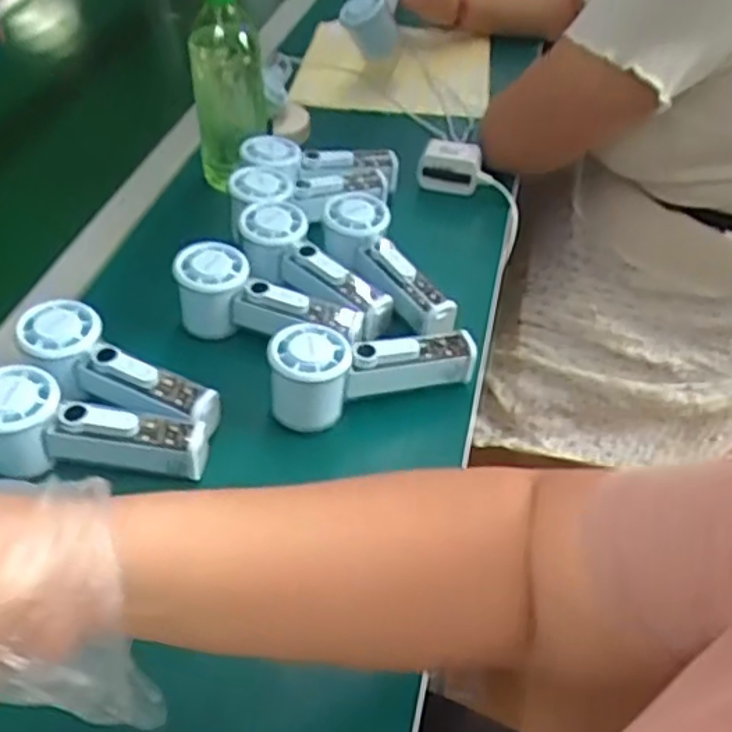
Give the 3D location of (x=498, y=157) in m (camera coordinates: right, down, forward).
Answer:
(0.150, -0.235, 0.882)

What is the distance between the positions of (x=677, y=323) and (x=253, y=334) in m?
0.515

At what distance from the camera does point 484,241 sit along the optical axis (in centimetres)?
79.0

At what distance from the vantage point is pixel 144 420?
512 mm

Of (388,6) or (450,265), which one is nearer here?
(450,265)

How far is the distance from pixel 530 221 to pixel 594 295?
15.2cm

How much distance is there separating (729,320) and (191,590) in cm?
74.3

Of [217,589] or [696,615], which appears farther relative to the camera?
[217,589]

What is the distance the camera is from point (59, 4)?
164.0 centimetres

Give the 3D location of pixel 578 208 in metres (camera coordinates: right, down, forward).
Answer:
(0.245, -0.183, 0.901)

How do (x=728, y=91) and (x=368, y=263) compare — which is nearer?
(x=368, y=263)

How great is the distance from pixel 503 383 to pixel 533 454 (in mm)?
98

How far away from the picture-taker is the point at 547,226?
3.351 feet

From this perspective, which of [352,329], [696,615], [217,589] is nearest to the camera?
[696,615]

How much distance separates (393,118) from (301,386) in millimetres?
484

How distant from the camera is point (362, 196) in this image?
0.678 metres

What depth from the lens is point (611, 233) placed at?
2.920ft

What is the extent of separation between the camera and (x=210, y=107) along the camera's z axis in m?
0.710

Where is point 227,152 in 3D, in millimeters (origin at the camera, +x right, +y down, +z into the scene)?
(-131, -202, 739)

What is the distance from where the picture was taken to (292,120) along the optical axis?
863 mm

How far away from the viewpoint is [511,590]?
334 mm

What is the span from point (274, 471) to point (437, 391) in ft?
0.533

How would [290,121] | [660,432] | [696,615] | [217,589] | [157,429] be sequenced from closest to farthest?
[696,615] < [217,589] < [157,429] < [290,121] < [660,432]
